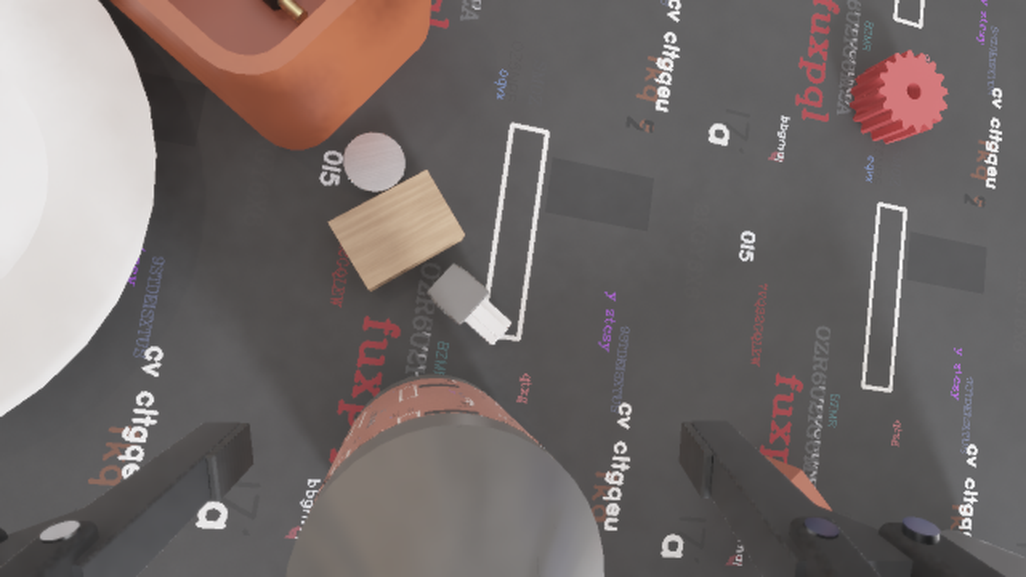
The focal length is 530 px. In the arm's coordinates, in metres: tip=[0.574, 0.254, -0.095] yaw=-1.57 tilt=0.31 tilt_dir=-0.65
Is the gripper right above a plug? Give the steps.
Plug: pixel (468, 303)
Going straight down, the gripper lands at: (464, 437)
Offset right in the image: about 0.010 m
Offset up in the image: about 0.034 m
Image right, in the arm's axes = (cos(yaw), sin(yaw)) = (cos(-1.57), sin(-1.57)) = (0.001, -1.000)
Image up, in the arm's axes = (-sin(yaw), cos(yaw)) = (1.000, 0.001)
Move = offset right * image right + offset up * image up = 0.010 * (0.001, -1.000) + 0.034 * (1.000, 0.001) = (0.034, -0.010) m
New position = tip + move = (0.574, 0.254) + (0.034, -0.010) = (0.608, 0.244) m
Distance to move = sqrt(0.034^2 + (-0.010)^2) = 0.035 m
Lined up (within 0.02 m)? 0.035 >= 0.02, so no
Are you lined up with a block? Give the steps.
Block: pixel (396, 229)
Going straight down, the gripper lands at: (464, 437)
Offset right in the image: about -0.018 m
Offset up in the image: about 0.061 m
Image right, in the arm's axes = (cos(yaw), sin(yaw)) = (cos(-1.57), sin(-1.57)) = (0.001, -1.000)
Image up, in the arm's axes = (-sin(yaw), cos(yaw)) = (1.000, 0.001)
Move = offset right * image right + offset up * image up = -0.018 * (0.001, -1.000) + 0.061 * (1.000, 0.001) = (0.061, 0.018) m
New position = tip + move = (0.574, 0.254) + (0.061, 0.018) = (0.635, 0.272) m
Distance to move = sqrt(0.061^2 + 0.018^2) = 0.064 m
Lined up (within 0.02 m)? 0.064 >= 0.02, so no
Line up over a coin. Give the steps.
Coin: pixel (374, 162)
Going straight down, the gripper lands at: (464, 437)
Offset right in the image: about -0.027 m
Offset up in the image: about 0.090 m
Image right, in the arm's axes = (cos(yaw), sin(yaw)) = (cos(-1.57), sin(-1.57)) = (0.001, -1.000)
Image up, in the arm's axes = (-sin(yaw), cos(yaw)) = (1.000, 0.001)
Move = offset right * image right + offset up * image up = -0.027 * (0.001, -1.000) + 0.090 * (1.000, 0.001) = (0.090, 0.027) m
New position = tip + move = (0.574, 0.254) + (0.090, 0.027) = (0.664, 0.281) m
Distance to move = sqrt(0.090^2 + 0.027^2) = 0.094 m
Lined up to begin with (within 0.02 m)? 0.094 >= 0.02, so no
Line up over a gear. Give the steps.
Gear: pixel (898, 98)
Going straight down, the gripper lands at: (464, 437)
Offset right in the image: about 0.208 m
Offset up in the image: about 0.129 m
Image right, in the arm's axes = (cos(yaw), sin(yaw)) = (cos(-1.57), sin(-1.57)) = (0.001, -1.000)
Image up, in the arm's axes = (-sin(yaw), cos(yaw)) = (1.000, 0.001)
Move = offset right * image right + offset up * image up = 0.208 * (0.001, -1.000) + 0.129 * (1.000, 0.001) = (0.129, -0.208) m
New position = tip + move = (0.574, 0.254) + (0.129, -0.208) = (0.703, 0.046) m
Distance to move = sqrt(0.129^2 + (-0.208)^2) = 0.245 m
Lined up to begin with (within 0.02 m)? 0.245 >= 0.02, so no
